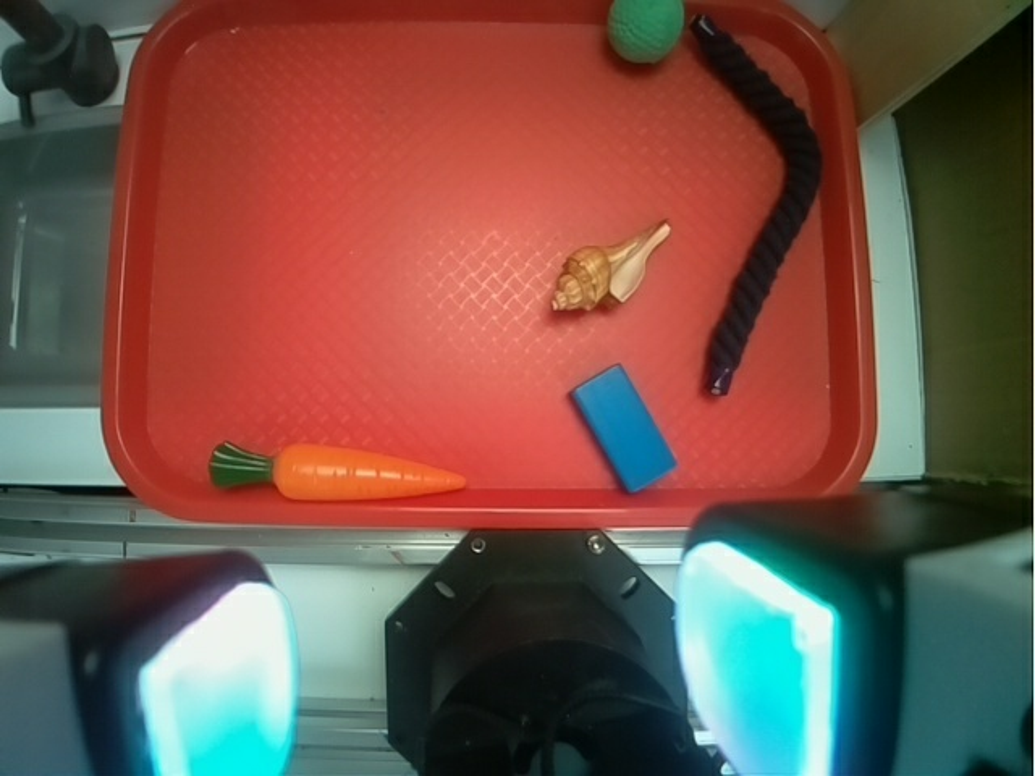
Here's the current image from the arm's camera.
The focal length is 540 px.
Measured in 3D, the distance from the green knitted ball located at column 646, row 28 to the red plastic tray located at column 325, row 194 is nineteen centimetres.
Side to side, the width of the blue rectangular block located at column 621, row 427 is about three centimetres.
A ruler laid along the blue rectangular block located at column 621, row 427 would read about six centimetres.
Measured from the camera, the red plastic tray located at column 325, row 194 is twenty-nine centimetres away.
Looking through the camera, the blue rectangular block located at column 621, row 427 is about twenty-eight centimetres away.
